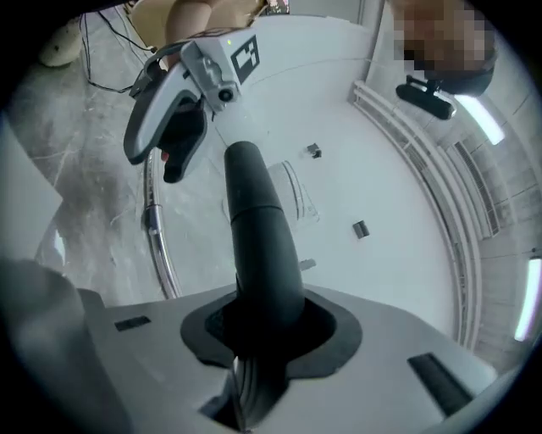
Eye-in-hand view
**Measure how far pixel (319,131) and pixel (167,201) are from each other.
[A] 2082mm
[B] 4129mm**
A

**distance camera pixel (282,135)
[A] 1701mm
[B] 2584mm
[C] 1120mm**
A

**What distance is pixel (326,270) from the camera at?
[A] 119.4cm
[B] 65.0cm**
A

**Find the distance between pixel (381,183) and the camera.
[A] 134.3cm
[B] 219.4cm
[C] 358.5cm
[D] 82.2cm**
A

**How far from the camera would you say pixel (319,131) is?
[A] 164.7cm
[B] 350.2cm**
A

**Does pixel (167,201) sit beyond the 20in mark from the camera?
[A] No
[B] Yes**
A

